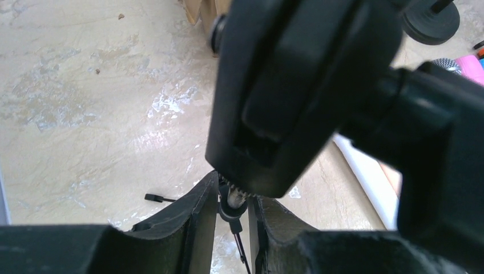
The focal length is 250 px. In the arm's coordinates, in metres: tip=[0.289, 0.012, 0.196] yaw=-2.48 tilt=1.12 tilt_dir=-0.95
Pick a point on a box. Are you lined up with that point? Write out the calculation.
Box: at (205, 13)
Spot straight below the gripper: (233, 178)
Offset right in the image ≈ -0.032 m
Offset up in the image ≈ 0.201 m
Image right, in the arm's axes = (cos(yaw), sin(yaw)) = (cos(-2.48), sin(-2.48)) = (-0.789, -0.614)
Image up, in the arm's axes = (-sin(yaw), cos(yaw)) = (0.614, -0.789)
Move = offset right × image right + offset up × image up = -0.032 × (-0.789, -0.614) + 0.201 × (0.614, -0.789) = (0.149, -0.139) m
Goal = tip + move = (0.289, 0.012) + (0.149, -0.139) = (0.438, -0.127) m
Distance to move = √(0.149² + (-0.139)²) = 0.204 m
Lined up (within 0.02 m)? 0.204 ≥ 0.02, so no
